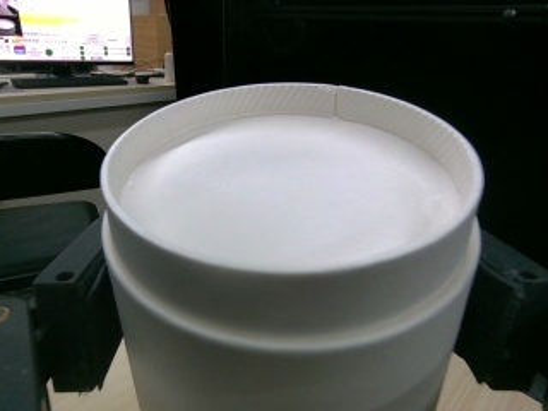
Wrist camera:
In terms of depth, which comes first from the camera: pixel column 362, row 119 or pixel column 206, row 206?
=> pixel column 206, row 206
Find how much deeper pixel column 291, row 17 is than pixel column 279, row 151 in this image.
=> 117.4 cm
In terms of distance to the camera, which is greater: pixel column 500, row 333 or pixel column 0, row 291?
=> pixel column 0, row 291
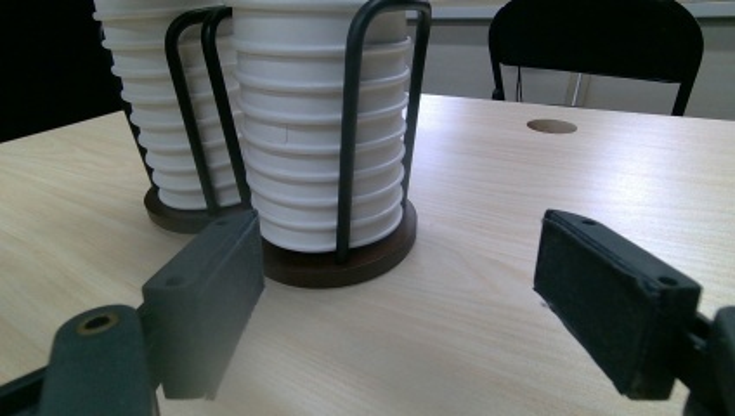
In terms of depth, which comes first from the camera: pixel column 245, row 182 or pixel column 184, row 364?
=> pixel column 184, row 364
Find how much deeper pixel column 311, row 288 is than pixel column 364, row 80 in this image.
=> 3.6 cm
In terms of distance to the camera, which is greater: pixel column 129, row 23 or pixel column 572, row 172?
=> pixel column 572, row 172
